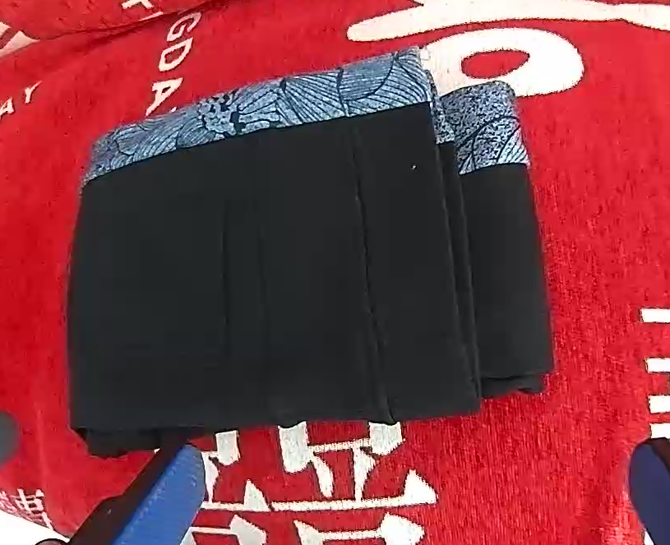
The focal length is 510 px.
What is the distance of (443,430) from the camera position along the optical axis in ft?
0.91

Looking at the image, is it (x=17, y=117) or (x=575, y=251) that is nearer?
(x=575, y=251)

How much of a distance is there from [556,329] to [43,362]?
421 millimetres

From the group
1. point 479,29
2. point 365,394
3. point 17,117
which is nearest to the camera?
point 365,394

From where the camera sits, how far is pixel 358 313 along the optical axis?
24.3 cm

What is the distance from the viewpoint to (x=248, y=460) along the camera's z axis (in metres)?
0.32

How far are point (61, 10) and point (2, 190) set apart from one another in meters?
0.19

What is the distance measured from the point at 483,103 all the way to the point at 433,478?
217 mm

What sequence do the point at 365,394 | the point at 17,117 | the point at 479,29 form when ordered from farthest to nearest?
the point at 17,117 → the point at 479,29 → the point at 365,394

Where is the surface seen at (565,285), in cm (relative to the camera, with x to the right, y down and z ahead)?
(13.1, 0.7, 27.0)

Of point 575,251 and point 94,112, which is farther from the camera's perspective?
point 94,112

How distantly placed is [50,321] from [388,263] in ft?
1.10

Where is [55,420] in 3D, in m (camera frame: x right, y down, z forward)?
(-0.256, 0.125, 0.394)

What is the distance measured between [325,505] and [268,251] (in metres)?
0.16

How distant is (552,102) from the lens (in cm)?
29.6

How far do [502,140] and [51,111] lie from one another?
1.462 feet

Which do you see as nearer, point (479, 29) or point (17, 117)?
point (479, 29)

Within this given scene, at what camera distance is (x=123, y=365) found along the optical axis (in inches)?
11.30

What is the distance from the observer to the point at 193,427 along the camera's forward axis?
27.5 centimetres

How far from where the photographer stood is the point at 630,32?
0.953ft

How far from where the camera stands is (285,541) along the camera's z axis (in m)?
0.31

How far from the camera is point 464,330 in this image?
0.768 ft

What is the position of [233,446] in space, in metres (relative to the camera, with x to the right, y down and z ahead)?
(-0.070, 0.113, 0.318)
